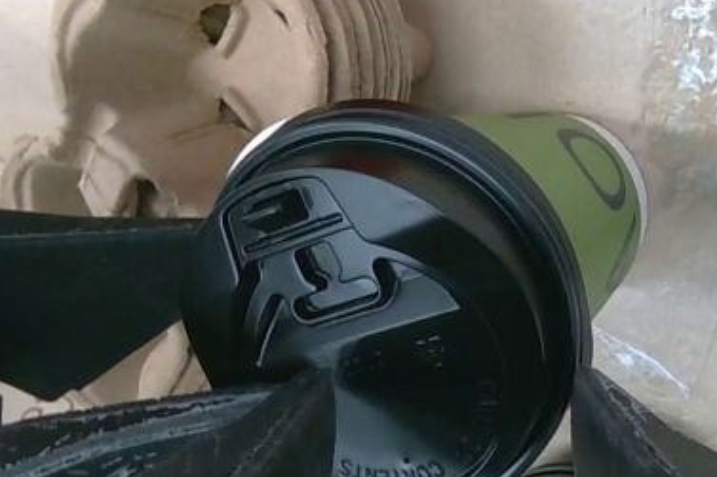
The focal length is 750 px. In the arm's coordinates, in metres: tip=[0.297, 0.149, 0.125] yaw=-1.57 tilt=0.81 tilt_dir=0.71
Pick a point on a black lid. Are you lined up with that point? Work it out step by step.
Black lid: pixel (358, 257)
Spot straight below the gripper: (449, 382)
Offset right in the picture: about -0.013 m
Offset up in the picture: about 0.026 m
Picture right, in the arm's axes = (cos(yaw), sin(yaw)) = (cos(-1.57), sin(-1.57)) = (0.001, -1.000)
Picture up, in the arm's axes = (-sin(yaw), cos(yaw)) = (1.000, 0.001)
Move = offset right * picture right + offset up * picture up = -0.013 * (0.001, -1.000) + 0.026 * (1.000, 0.001) = (0.026, 0.013) m
New position = tip + move = (0.297, 0.149) + (0.026, 0.013) = (0.323, 0.162) m
Distance to move = sqrt(0.026^2 + 0.013^2) = 0.029 m
Lined up (within 0.02 m)? 0.029 >= 0.02, so no
